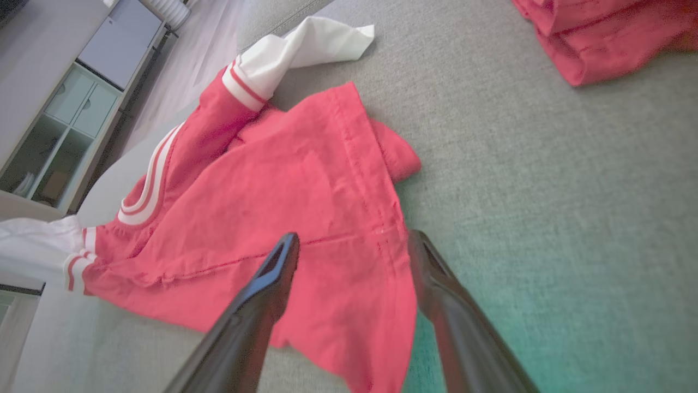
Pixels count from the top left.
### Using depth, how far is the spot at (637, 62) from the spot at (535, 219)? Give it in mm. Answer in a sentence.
The vector from the spot at (637, 62) to the spot at (535, 219) has a length of 79 millimeters.

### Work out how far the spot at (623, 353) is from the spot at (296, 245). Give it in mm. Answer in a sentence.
The Euclidean distance from the spot at (623, 353) to the spot at (296, 245) measures 120 millimeters.

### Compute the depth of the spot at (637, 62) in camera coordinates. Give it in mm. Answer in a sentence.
In this image, the depth of the spot at (637, 62) is roughly 105 millimeters.

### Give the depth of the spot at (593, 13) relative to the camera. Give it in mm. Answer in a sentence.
The spot at (593, 13) is at a depth of 108 millimeters.

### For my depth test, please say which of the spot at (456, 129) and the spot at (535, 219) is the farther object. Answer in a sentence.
Of the spot at (456, 129) and the spot at (535, 219), the one with the larger depth is the spot at (456, 129).

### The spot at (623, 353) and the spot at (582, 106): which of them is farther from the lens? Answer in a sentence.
Of the spot at (623, 353) and the spot at (582, 106), the more remote from the camera is the spot at (582, 106).

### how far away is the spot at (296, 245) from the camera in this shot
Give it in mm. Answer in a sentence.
Looking through the camera, the spot at (296, 245) is about 103 millimeters away.

